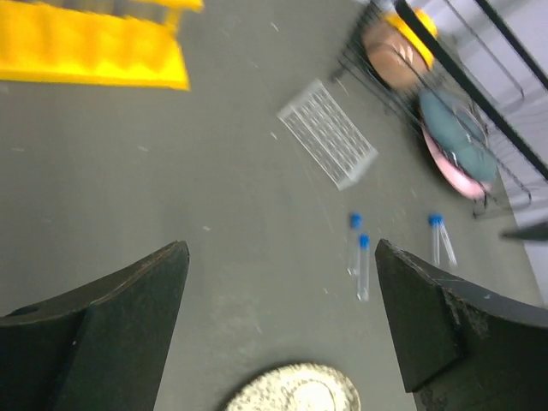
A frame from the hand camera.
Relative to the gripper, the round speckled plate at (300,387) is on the right.
